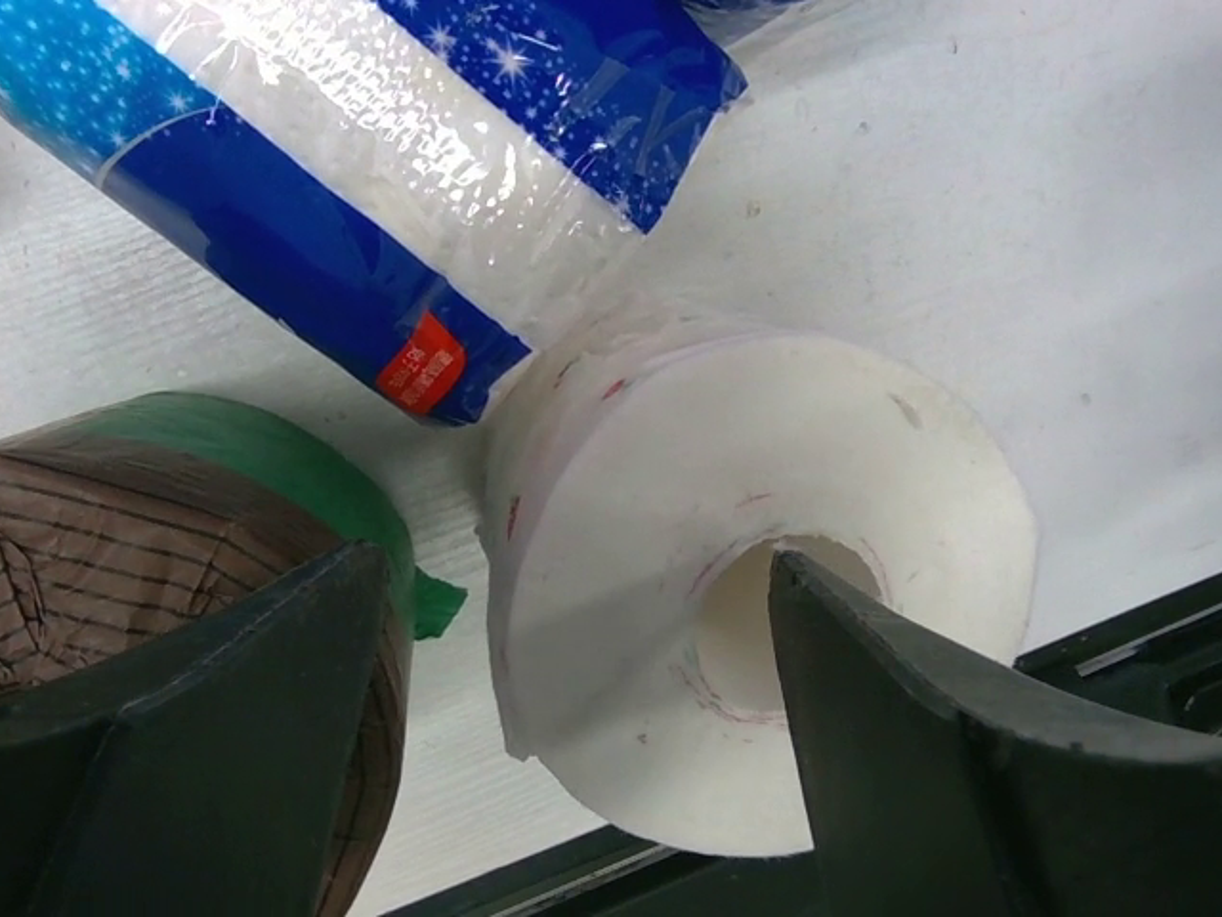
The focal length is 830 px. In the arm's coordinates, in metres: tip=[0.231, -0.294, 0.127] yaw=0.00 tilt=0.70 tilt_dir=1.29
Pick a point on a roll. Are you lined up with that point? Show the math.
Roll: at (709, 440)
Where the gripper would land if it went straight down: (571, 561)
Gap right in the picture ≈ 0.025 m
Gap up in the picture ≈ 0.022 m
Picture right, in the arm's axes = (cos(yaw), sin(yaw)) = (cos(0.00), sin(0.00)) = (1.000, 0.000)
Picture up, in the arm's axes = (-sin(yaw), cos(yaw)) = (0.000, 1.000)
Move = gap right × picture right + gap up × picture up = 0.025 × (1.000, 0.000) + 0.022 × (0.000, 1.000) = (0.025, 0.022) m
Target = tip + move = (0.231, -0.294) + (0.025, 0.022) = (0.256, -0.272) m
Length of the move = √(0.025² + 0.022²) = 0.033 m
Lined up (within 0.02 m)? 0.033 ≥ 0.02, so no
